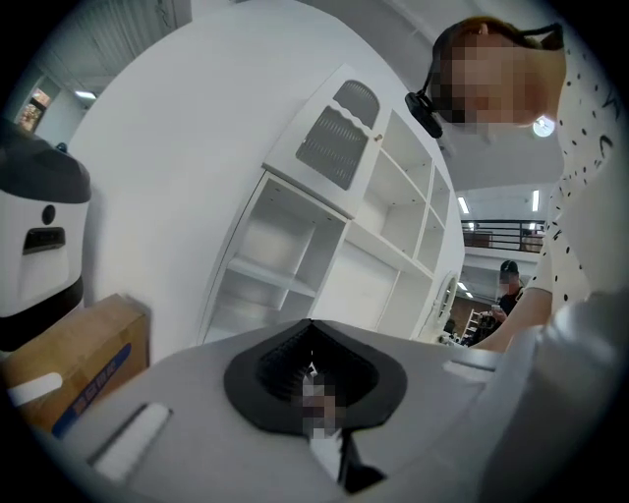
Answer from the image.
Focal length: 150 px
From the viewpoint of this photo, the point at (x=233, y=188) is 51.2 cm away.
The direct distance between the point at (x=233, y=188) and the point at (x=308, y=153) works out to 33.8 cm.
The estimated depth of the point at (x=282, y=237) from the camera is 58.7 cm.
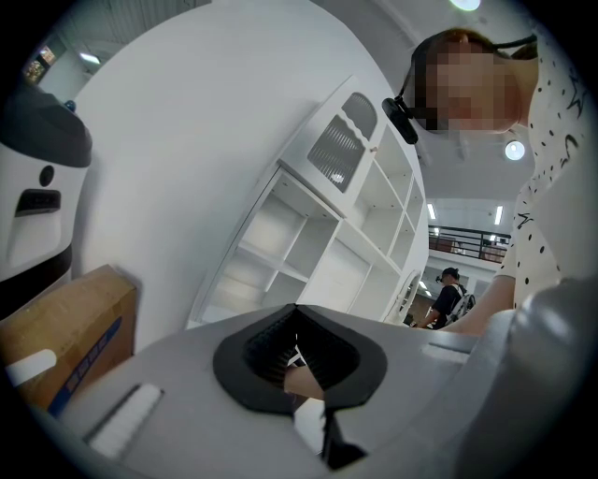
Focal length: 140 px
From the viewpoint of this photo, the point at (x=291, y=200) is 53.7 cm away.
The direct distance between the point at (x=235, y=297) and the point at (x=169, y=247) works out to 34.1 cm.
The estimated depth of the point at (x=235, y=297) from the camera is 54.3 cm.
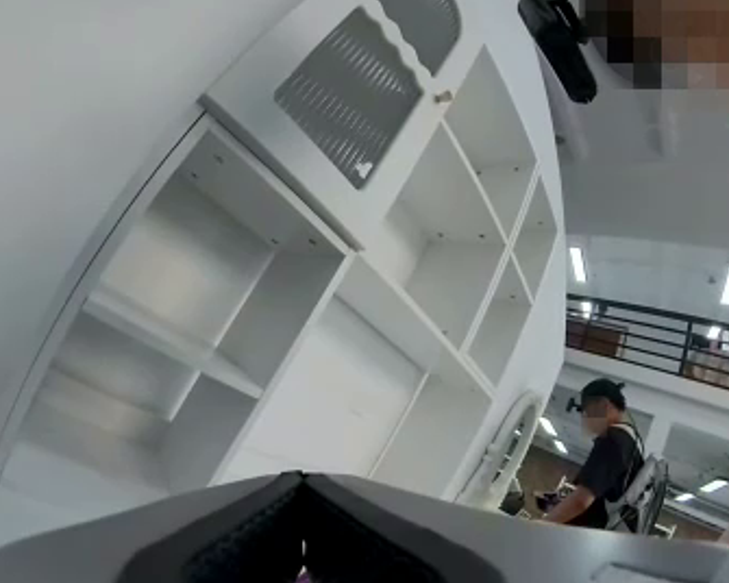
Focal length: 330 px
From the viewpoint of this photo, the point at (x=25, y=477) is 22.2 cm away.
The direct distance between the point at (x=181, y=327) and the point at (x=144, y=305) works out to 7.8 cm.
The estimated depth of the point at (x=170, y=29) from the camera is 38.0 cm.
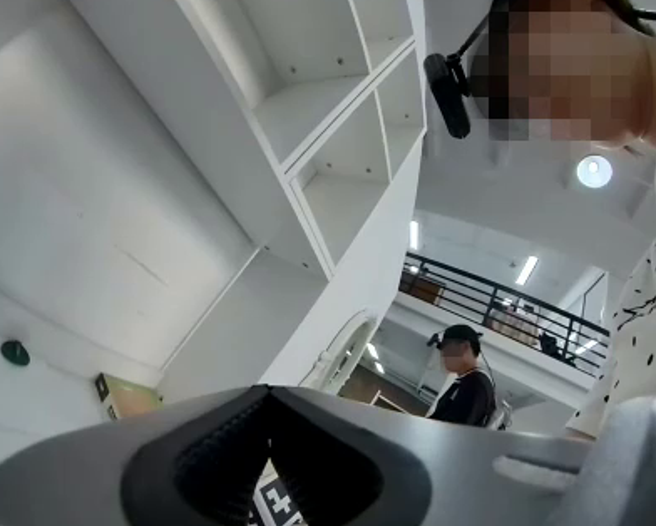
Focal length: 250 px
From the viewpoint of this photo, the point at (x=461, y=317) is 377.3 cm away.
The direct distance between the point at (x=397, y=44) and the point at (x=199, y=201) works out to 62.7 cm.
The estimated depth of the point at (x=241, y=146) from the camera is 30.9 cm.
